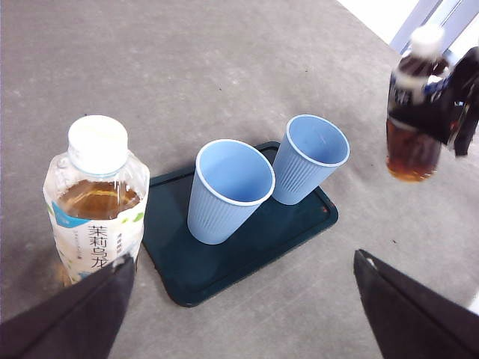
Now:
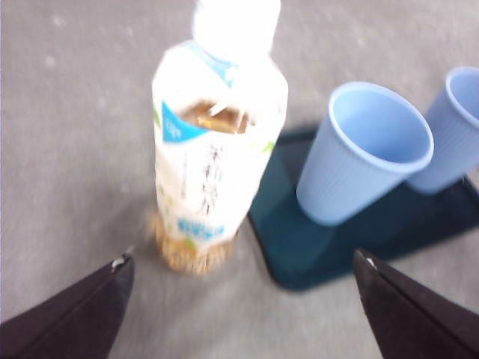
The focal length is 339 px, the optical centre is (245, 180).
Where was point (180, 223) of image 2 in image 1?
[81, 273]
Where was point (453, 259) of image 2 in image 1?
[311, 255]
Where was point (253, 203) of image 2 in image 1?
[151, 238]
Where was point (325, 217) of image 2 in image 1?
[211, 239]
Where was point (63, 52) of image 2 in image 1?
out of view
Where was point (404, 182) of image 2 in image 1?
[273, 200]
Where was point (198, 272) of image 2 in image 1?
hidden
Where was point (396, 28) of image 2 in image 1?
[264, 66]
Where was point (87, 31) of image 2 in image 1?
out of view
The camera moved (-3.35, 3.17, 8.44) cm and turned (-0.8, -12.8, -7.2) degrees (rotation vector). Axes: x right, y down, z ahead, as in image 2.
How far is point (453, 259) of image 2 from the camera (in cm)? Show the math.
Match in image 1: (311, 255)
Lens distortion: small
Without the rotation = (311, 255) rotated by (0.8, 12.8, 7.2) degrees = (383, 268)
Parallax in x = 383 - 453 = -70 px
Pixels from centre = 383 - 245 = 138 px
Depth = (focal length * move right - pixels from centre * move ahead) / parallax = (339 * (-3.35) - 138 * 8.44) / (-70) = (-1135.65 - 1164.72) / (-70) = -2300.37 / (-70) = 32.9 cm
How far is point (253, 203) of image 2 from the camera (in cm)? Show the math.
Match in image 1: (151, 238)
Lens distortion: small
Without the rotation = (151, 238) rotated by (0.8, 12.8, 7.2) degrees = (223, 224)
Parallax in x = 223 - 253 = -30 px
Pixels from centre = 223 - 245 = -22 px
Depth = (focal length * move right - pixels from centre * move ahead) / parallax = (339 * (-3.35) - (-22) * 8.44) / (-30) = (-1135.65 - (-185.68)) / (-30) = -949.97 / (-30) = 31.7 cm
